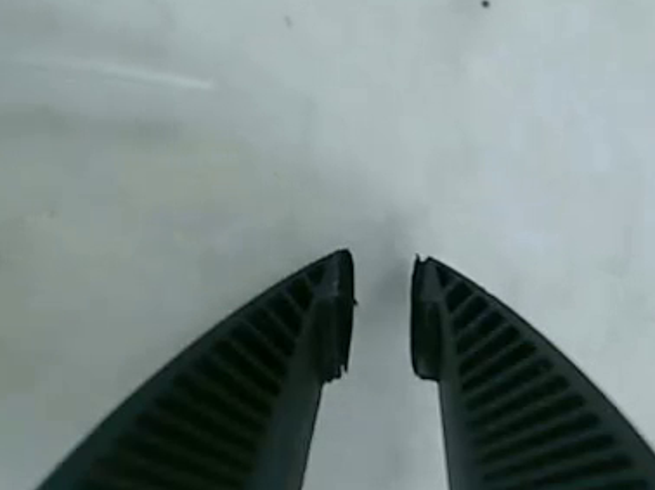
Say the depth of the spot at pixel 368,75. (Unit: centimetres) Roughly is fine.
13 centimetres
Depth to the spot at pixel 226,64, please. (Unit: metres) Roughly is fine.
0.13 metres
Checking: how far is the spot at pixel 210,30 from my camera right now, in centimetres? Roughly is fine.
12 centimetres
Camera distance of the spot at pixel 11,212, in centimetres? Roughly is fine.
13 centimetres
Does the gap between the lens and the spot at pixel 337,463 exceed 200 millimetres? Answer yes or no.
no
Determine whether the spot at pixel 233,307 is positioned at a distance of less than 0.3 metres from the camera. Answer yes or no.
yes
